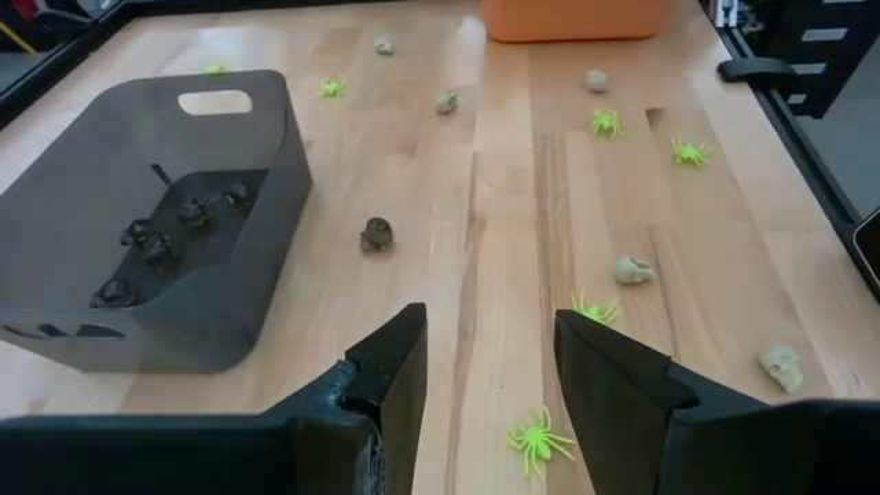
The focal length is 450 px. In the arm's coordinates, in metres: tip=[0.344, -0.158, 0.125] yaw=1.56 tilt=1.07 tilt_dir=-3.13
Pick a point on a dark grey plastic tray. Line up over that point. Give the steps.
Dark grey plastic tray: pixel (90, 187)
Going straight down, the gripper lands at: (477, 477)
Offset right in the image: about -0.251 m
Offset up in the image: about 0.167 m
Image right, in the arm's axes = (cos(yaw), sin(yaw)) = (cos(1.56), sin(1.56)) = (0.011, 1.000)
Image up, in the arm's axes = (-sin(yaw), cos(yaw)) = (-1.000, 0.011)
Move = offset right * image right + offset up * image up = -0.251 * (0.011, 1.000) + 0.167 * (-1.000, 0.011) = (-0.170, -0.249) m
Goal = tip + move = (0.344, -0.158) + (-0.170, -0.249) = (0.174, -0.407) m
Length of the move = sqrt((-0.170)^2 + (-0.249)^2) = 0.301 m
Already lined up (within 0.02 m)? 0.301 >= 0.02, so no
